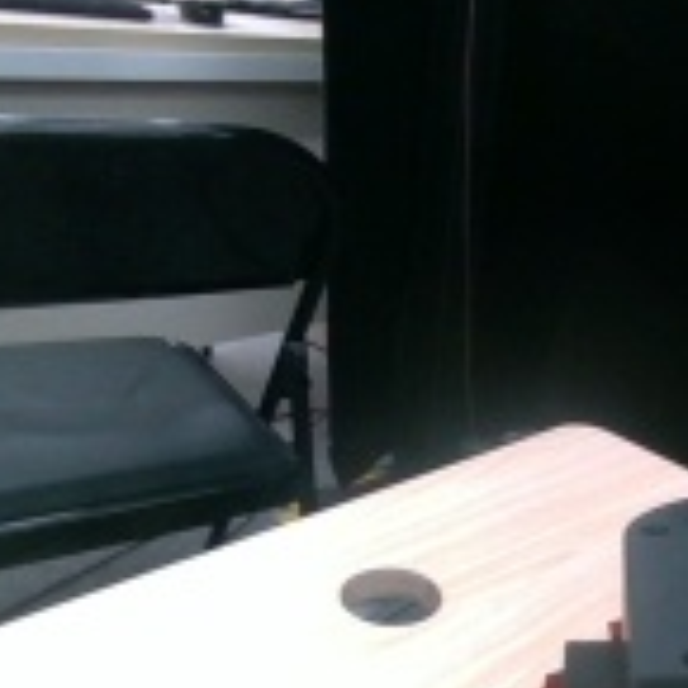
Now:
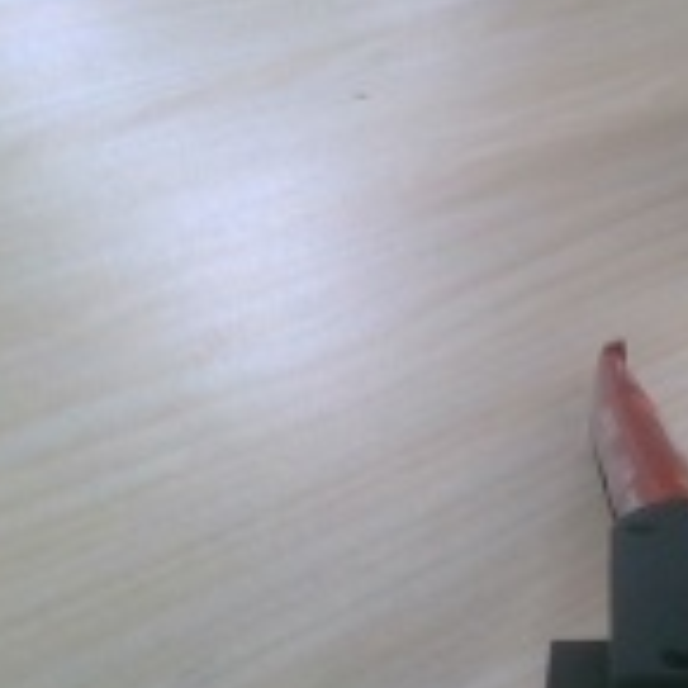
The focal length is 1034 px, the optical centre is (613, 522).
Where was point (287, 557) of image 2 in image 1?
out of view
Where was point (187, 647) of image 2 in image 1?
out of view
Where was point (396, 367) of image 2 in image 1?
out of view
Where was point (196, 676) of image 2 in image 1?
out of view
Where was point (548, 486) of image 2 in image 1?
out of view
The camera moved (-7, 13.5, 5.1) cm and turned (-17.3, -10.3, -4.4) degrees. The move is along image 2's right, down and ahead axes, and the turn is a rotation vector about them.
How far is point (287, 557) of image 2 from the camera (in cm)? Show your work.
In image 1: out of view, so can't triangulate
Depth ≈ 20.4 cm
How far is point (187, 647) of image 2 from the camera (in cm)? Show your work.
In image 1: out of view, so can't triangulate
Depth ≈ 18.8 cm
